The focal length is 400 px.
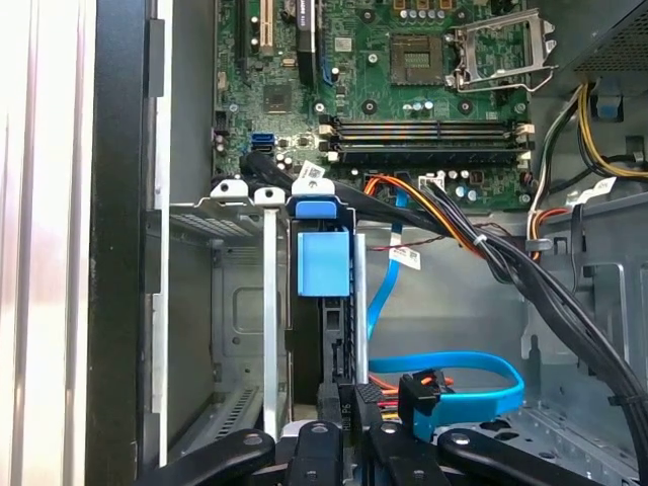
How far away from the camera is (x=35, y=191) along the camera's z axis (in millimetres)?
322

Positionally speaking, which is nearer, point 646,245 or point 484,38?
point 646,245

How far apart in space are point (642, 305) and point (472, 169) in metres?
0.145

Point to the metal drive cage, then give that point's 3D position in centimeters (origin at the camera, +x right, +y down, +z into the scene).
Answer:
[244, 304], at (-6.1, 4.3, 31.4)

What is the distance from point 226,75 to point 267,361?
0.783 feet

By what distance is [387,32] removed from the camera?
1.037ft

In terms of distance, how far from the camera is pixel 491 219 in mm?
316

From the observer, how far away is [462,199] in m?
0.308

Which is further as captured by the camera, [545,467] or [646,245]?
[646,245]

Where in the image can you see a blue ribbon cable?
(461,408)

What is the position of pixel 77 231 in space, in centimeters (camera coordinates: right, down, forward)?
(-19.7, -1.4, 32.0)

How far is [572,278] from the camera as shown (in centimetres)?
24.6

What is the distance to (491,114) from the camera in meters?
0.312

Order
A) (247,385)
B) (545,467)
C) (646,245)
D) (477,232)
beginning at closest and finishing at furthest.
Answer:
1. (545,467)
2. (646,245)
3. (477,232)
4. (247,385)

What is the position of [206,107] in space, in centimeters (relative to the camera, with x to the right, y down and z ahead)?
(-8.2, -10.0, 28.2)

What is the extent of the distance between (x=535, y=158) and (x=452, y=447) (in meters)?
0.280

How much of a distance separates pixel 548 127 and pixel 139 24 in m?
0.303

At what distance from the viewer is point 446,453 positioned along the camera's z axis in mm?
102

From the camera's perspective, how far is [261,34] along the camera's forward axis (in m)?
0.299
